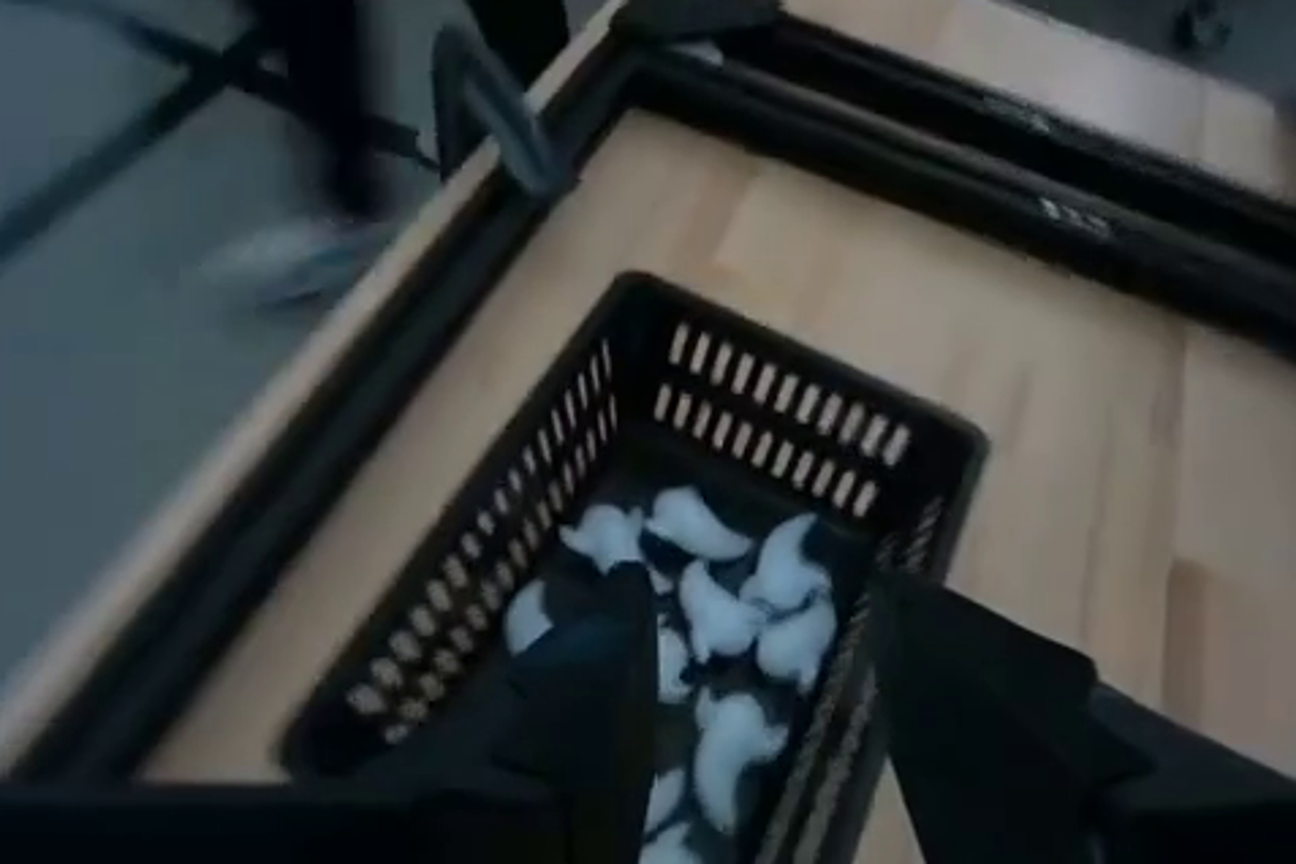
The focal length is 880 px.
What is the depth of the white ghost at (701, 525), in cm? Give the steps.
Real span ~ 3.1 cm
Endpoints: (657, 502), (748, 550)
Span in the image = sqrt((748 - 657)**2 + (550 - 502)**2) = 103 px
Depth = focal length * real span / span in the image = 880 * 3.1 / 103 = 26.5 cm
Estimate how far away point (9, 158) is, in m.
1.443
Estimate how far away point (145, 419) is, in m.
1.214
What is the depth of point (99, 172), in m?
1.450
